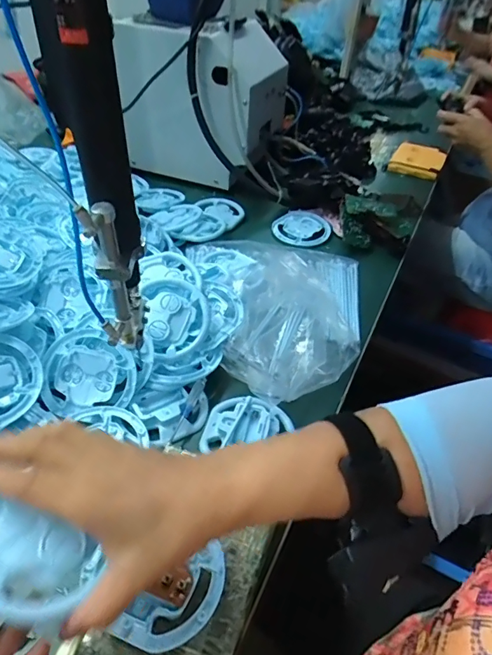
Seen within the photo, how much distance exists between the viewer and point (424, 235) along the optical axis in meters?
1.18

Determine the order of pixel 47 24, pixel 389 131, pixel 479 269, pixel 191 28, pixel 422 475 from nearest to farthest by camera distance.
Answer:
pixel 47 24 < pixel 422 475 < pixel 191 28 < pixel 479 269 < pixel 389 131

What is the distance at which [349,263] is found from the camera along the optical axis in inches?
29.67

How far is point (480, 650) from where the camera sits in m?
0.20

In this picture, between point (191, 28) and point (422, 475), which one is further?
point (191, 28)

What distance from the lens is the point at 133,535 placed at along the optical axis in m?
0.25

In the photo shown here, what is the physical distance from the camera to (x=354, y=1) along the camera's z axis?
55.74 inches

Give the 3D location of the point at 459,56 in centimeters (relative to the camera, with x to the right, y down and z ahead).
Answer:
(100.3, -127.4, 209.4)

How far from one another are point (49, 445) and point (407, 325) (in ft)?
3.63

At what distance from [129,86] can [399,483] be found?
851 millimetres

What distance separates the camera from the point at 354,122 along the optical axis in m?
1.22

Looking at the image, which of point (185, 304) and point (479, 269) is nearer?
point (185, 304)

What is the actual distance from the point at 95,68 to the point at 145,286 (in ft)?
0.99

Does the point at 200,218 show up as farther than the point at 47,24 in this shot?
Yes

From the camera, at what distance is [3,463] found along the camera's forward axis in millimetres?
263

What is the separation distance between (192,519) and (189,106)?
0.75 m

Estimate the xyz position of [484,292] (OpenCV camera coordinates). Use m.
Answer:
(0.588, -0.086, 1.104)

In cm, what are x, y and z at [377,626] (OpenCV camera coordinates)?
(19.0, 43.0, 64.2)

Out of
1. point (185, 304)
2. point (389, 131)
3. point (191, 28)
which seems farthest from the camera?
point (389, 131)

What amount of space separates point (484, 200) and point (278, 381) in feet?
2.98

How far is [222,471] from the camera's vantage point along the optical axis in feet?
0.91

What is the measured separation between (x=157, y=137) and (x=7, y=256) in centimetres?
48.8

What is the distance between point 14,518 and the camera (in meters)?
0.27
